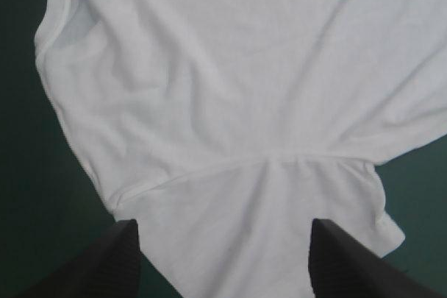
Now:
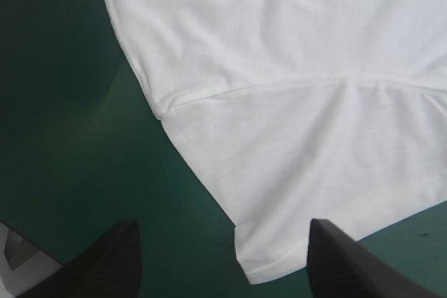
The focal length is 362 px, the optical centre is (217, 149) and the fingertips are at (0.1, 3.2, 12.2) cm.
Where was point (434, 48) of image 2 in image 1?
[343, 120]
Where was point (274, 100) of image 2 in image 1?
[210, 184]
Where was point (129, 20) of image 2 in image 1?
[77, 128]
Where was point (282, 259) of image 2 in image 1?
out of view
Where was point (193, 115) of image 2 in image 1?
[141, 206]
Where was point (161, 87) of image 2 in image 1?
[110, 185]
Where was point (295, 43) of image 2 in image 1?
[222, 131]
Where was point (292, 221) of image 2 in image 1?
out of view
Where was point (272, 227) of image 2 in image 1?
out of view
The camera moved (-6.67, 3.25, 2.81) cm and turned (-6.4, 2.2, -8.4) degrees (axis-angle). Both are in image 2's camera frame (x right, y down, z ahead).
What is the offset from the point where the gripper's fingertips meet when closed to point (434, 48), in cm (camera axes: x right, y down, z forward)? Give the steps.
Same point in image 1: (343, 120)
Lens distortion: small
Without the rotation = (343, 120) rotated by (6.4, -2.2, 8.4) degrees = (335, 97)
Shift in x = 335 - 434 = -99 px
Pixels from centre = 335 - 217 = 118 px
Depth = (focal length · move right - pixels from centre · move ahead) / shift = (362 · (-6.67) - 118 · 2.81) / (-99) = (-2414.54 - 331.58) / (-99) = -2746.12 / (-99) = 27.7 cm
Right of the camera ≈ 16.3 cm
Down from the camera ≈ -7.7 cm
Offset = (right, down, depth) - fingertips = (16.3, -7.7, 27.7) - (0.1, 3.2, 12.2) = (16.2, -10.9, 15.5) cm
Between the fingers? no
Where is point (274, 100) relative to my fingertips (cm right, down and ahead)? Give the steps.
Same point in image 1: (210, 184)
Lens distortion: small
Without the rotation = (210, 184) rotated by (6.4, -2.2, 8.4) degrees = (194, 141)
Shift in x = 194 - 274 = -80 px
Pixels from centre = 194 - 217 = -23 px
Depth = (focal length · move right - pixels from centre · move ahead) / shift = (362 · (-6.67) - (-23) · 2.81) / (-80) = (-2414.54 - (-64.63)) / (-80) = -2349.91 / (-80) = 29.4 cm
Right of the camera = (x - centre x) · depth / focal length = (274 - 217) · 29.4 / 362 = 4.6 cm
Down from the camera = (y - centre y) · depth / focal length = (100 - 149) · 29.4 / 362 = -4.0 cm
Offset = (right, down, depth) - fingertips = (4.6, -4.0, 29.4) - (0.1, 3.2, 12.2) = (4.5, -7.2, 17.2) cm
Between the fingers? no
